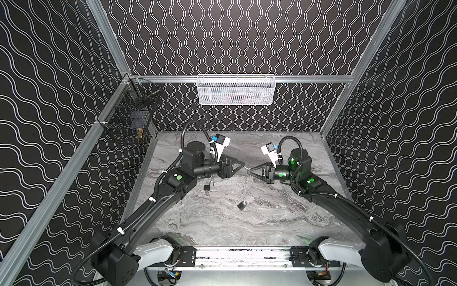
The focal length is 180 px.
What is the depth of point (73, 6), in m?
0.621
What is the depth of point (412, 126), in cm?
63.2
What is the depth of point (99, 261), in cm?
42.2
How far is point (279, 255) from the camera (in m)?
0.773
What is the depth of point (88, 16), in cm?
69.3
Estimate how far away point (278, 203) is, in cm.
91.2
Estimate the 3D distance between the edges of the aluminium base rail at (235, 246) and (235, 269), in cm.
8.3
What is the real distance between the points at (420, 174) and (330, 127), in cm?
62.2
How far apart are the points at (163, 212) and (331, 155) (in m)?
1.090
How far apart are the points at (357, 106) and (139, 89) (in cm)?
118.5
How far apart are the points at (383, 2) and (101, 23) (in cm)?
115.2
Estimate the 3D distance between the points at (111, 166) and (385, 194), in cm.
120.6
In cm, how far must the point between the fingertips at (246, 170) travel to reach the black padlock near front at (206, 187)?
34.7
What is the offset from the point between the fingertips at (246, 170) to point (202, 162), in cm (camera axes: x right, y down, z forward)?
-15.4, -3.9, -12.7
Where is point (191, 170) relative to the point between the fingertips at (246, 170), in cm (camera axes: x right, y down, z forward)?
-18.4, -1.7, -15.3
